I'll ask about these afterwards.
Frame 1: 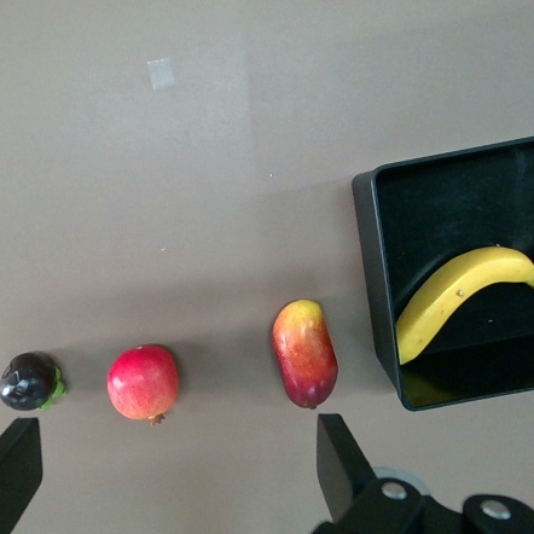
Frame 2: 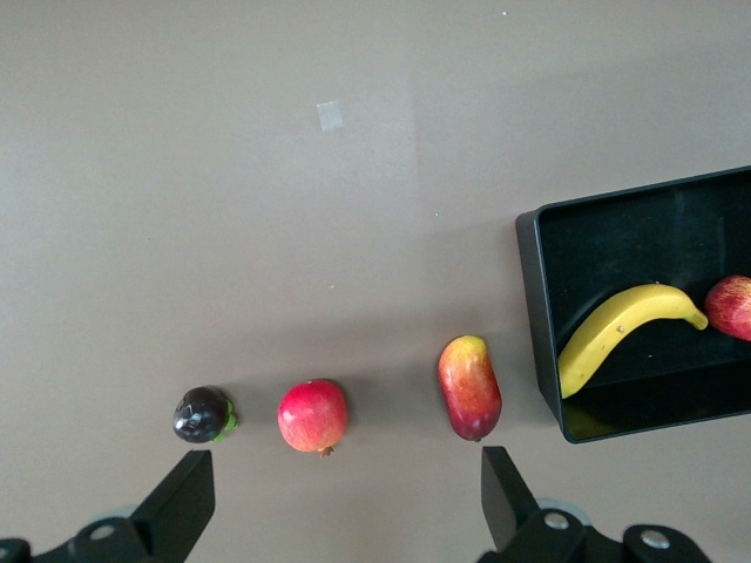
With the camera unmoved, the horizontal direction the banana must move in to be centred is left.
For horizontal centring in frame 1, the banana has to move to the left.
